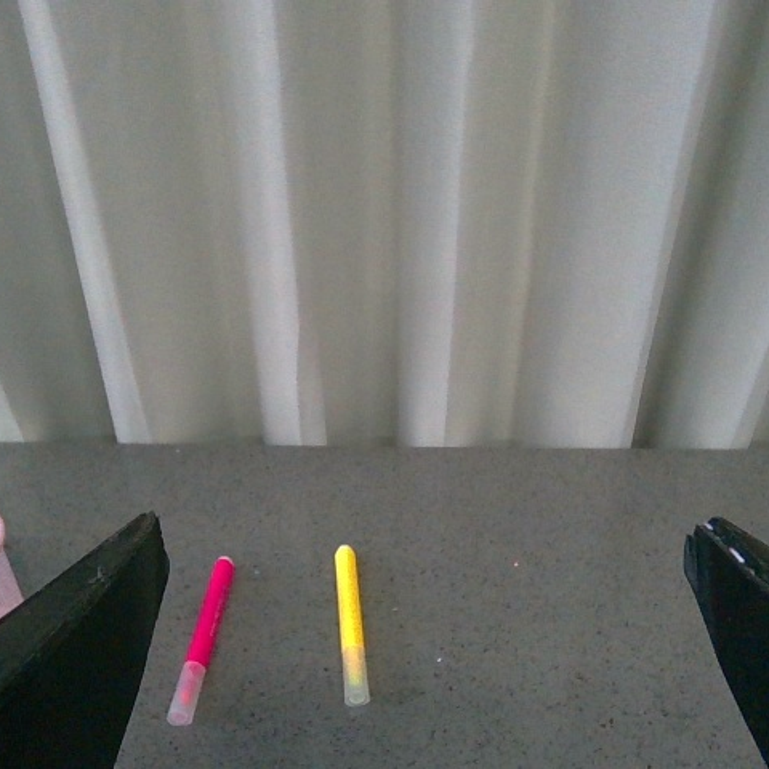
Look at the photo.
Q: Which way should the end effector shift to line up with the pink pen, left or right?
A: left
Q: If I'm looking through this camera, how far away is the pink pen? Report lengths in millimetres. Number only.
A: 423
